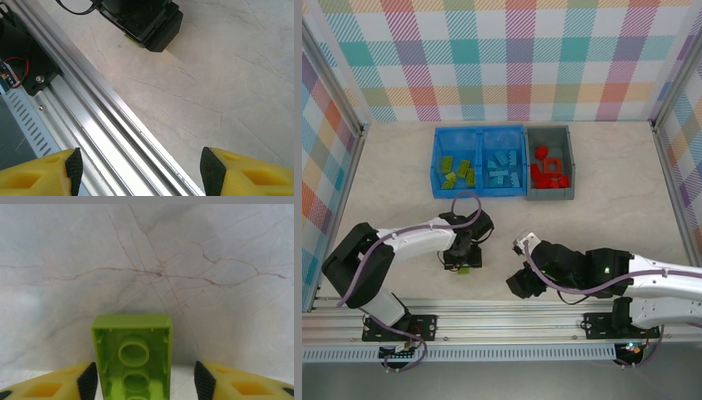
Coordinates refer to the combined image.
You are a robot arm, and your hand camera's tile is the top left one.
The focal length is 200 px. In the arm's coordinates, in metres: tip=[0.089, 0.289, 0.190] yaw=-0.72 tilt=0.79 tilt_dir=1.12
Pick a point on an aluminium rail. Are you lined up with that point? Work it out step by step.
Aluminium rail: at (104, 128)
Spot straight below the gripper: (178, 149)
Error right in the picture ≈ -0.106 m
Error up in the picture ≈ 0.030 m
Picture right, in the arm's axes = (cos(yaw), sin(yaw)) = (cos(-0.72), sin(-0.72)) = (0.752, -0.659)
Picture up, in the arm's axes = (-sin(yaw), cos(yaw)) = (0.659, 0.752)
Move = error right × picture right + error up × picture up = -0.106 × (0.752, -0.659) + 0.030 × (0.659, 0.752) = (-0.060, 0.092) m
Target = tip + move = (0.089, 0.289) + (-0.060, 0.092) = (0.029, 0.381) m
Distance to move = √((-0.060)² + 0.092²) = 0.110 m
Lined up (within 0.02 m)? 0.110 ≥ 0.02, so no
